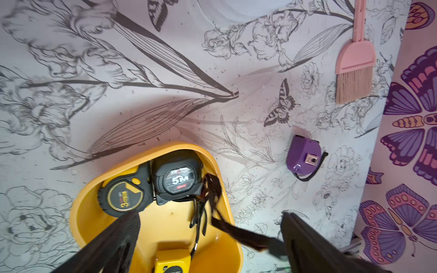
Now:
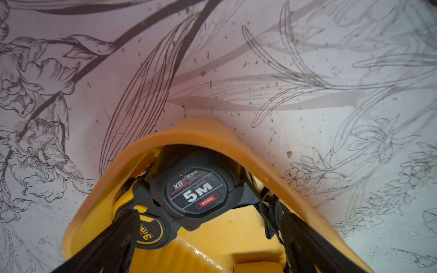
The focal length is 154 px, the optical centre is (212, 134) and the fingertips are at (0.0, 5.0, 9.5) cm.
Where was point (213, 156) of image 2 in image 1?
[197, 163]
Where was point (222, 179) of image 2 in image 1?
[195, 176]
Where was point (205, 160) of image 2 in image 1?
[195, 163]
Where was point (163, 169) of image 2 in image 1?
[174, 161]
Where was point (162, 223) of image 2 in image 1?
[143, 196]
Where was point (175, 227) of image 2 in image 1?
[148, 201]
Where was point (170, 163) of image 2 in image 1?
[179, 158]
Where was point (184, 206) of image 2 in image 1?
[169, 185]
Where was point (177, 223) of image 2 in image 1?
[154, 198]
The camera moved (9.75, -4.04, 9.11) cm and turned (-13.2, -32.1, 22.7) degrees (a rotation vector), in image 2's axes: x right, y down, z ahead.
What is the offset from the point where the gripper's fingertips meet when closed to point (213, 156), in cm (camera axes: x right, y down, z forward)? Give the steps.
Same point in image 1: (197, 163)
Lens distortion: small
Without the rotation = (197, 163) rotated by (13.2, 32.1, -22.7) degrees = (293, 114)
Parallax in x = 293 - 213 = 80 px
Pixels from centre = 293 - 212 = 81 px
Depth = (focal length · move right - pixels from centre · move ahead) / parallax = (154 · 9.75 - 81 · 9.11) / 80 = (1501.5 - 737.91) / 80 = 763.59 / 80 = 9.5 cm
Right of the camera = (x - centre x) · depth / focal length = (213 - 212) · 9.5 / 154 = 0.1 cm
Down from the camera = (y - centre y) · depth / focal length = (156 - 134) · 9.5 / 154 = 1.4 cm
From the fingertips = (right, down, depth) - fingertips = (0.1, 1.4, 9.5) - (0.0, 5.0, 9.5) = (0.1, -3.6, 0.0) cm
Between the fingers? no
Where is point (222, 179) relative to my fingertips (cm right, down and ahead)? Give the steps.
Same point in image 1: (195, 176)
Lens distortion: small
Without the rotation = (195, 176) rotated by (13.2, 32.1, -22.7) degrees = (296, 128)
Parallax in x = 296 - 222 = 74 px
Pixels from centre = 296 - 212 = 84 px
Depth = (focal length · move right - pixels from centre · move ahead) / parallax = (154 · 9.75 - 84 · 9.11) / 74 = (1501.5 - 765.24) / 74 = 736.26 / 74 = 9.9 cm
Right of the camera = (x - centre x) · depth / focal length = (222 - 212) · 9.9 / 154 = 0.6 cm
Down from the camera = (y - centre y) · depth / focal length = (179 - 134) · 9.9 / 154 = 2.9 cm
From the fingertips = (right, down, depth) - fingertips = (0.6, 2.9, 9.9) - (0.0, 5.0, 9.5) = (0.6, -2.1, 0.4) cm
Between the fingers? no
